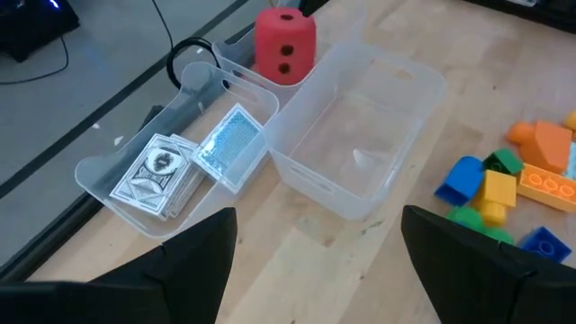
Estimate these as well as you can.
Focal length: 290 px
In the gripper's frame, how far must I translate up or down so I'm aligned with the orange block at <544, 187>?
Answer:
down 7.9 cm
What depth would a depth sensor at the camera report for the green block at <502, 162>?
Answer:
33.4 cm
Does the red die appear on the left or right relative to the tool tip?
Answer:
left
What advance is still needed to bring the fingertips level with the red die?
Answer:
28.3 cm
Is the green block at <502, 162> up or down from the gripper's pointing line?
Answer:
down
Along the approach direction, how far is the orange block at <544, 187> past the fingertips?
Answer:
20.2 cm
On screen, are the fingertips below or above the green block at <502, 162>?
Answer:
below
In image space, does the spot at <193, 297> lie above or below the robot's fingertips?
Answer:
below
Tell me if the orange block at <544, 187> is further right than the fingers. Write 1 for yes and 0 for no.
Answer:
1
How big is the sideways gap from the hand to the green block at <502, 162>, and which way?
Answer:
right 23.5 cm
